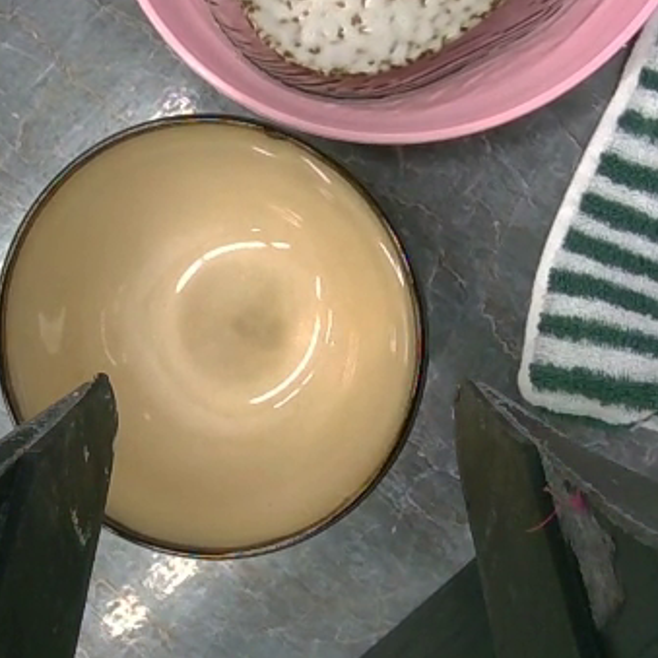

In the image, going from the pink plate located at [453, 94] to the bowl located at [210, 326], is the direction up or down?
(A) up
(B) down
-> (B) down
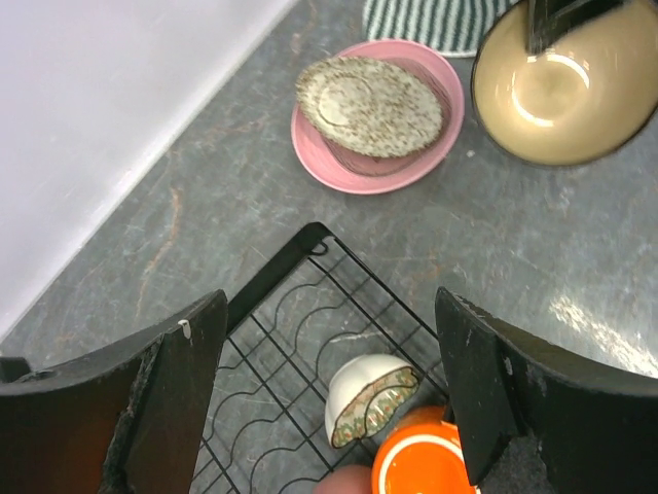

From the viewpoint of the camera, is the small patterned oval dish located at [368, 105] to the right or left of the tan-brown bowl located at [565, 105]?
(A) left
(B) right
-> (A) left
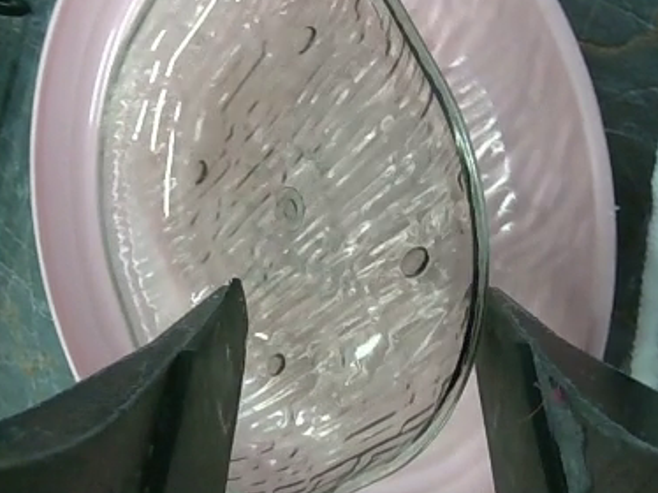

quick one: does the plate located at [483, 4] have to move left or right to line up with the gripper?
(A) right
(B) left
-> (B) left
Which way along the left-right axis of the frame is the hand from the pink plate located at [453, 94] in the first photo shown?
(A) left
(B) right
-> (A) left
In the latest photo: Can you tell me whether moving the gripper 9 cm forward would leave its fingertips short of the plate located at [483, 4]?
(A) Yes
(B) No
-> (B) No
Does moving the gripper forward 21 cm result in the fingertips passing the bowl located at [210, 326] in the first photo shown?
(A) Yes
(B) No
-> (A) Yes
